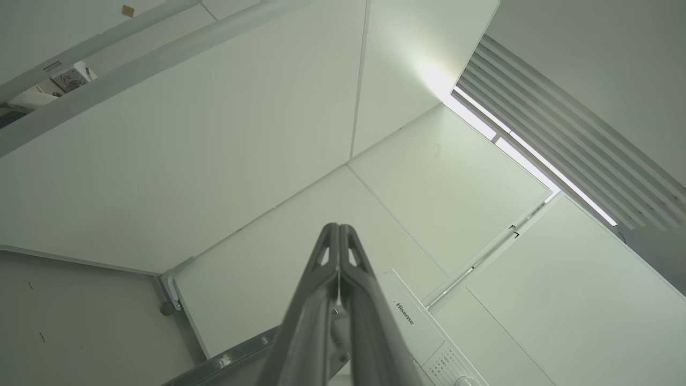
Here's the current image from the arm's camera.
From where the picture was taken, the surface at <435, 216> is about 0.920 m away.
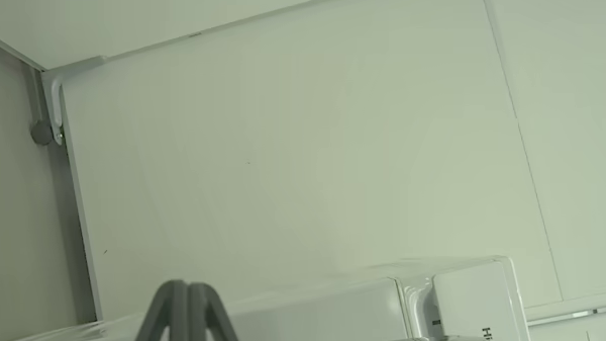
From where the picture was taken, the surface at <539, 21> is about 0.875 m away.
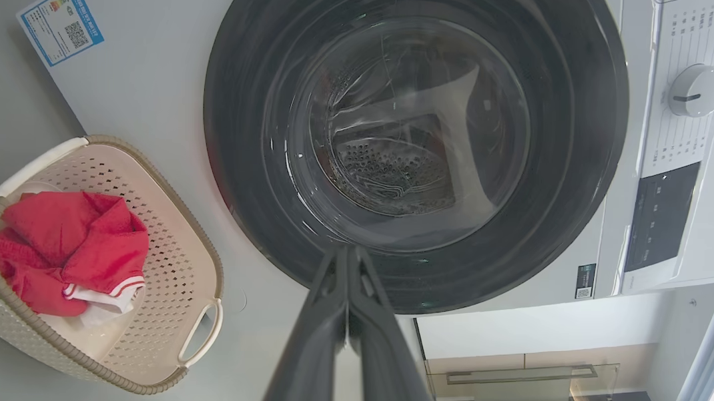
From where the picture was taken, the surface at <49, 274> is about 0.287 m away.
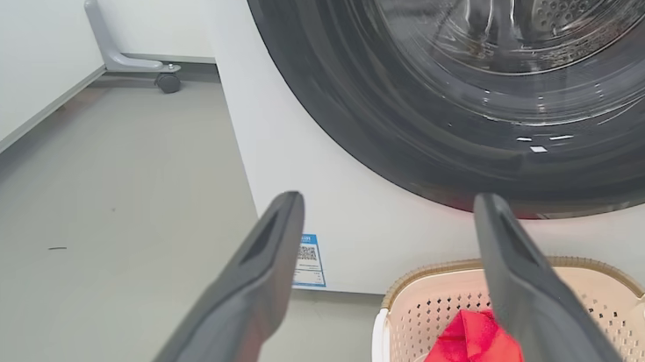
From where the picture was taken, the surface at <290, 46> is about 0.343 m away.
